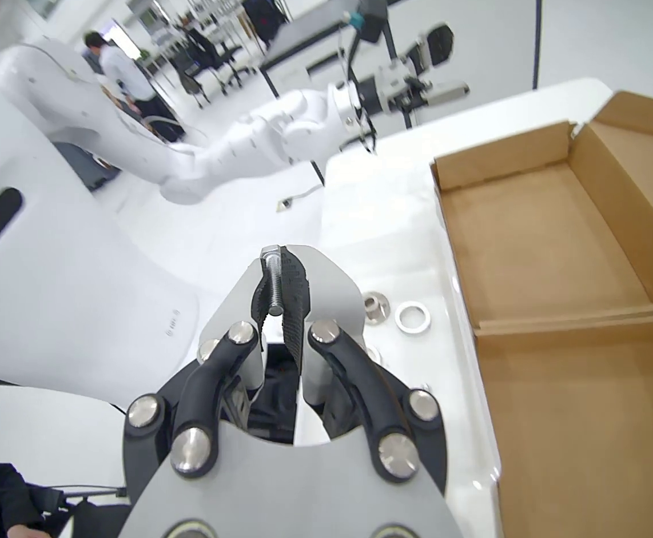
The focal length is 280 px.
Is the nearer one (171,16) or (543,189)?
(543,189)

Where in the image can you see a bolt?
(274, 288)

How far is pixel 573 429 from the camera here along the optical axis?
0.967 feet

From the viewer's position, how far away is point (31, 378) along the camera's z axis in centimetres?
24.2

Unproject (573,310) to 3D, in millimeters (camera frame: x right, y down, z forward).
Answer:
(307, 53, 353)

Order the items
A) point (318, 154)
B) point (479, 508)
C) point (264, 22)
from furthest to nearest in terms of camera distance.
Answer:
point (264, 22), point (318, 154), point (479, 508)

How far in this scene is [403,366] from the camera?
400 mm

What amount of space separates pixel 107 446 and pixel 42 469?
1.959 feet

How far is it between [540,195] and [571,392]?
0.303 m

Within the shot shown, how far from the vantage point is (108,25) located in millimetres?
3449

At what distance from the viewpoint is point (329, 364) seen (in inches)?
3.25

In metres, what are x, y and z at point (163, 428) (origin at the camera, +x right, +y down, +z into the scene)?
(-0.040, 0.039, 0.063)

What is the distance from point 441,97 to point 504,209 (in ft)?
0.708

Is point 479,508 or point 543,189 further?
point 543,189

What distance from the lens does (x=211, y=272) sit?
1.814 m

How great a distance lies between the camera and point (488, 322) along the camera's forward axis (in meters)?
0.326

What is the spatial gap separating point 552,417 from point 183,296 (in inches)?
19.70

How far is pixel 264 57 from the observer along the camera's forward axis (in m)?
0.737
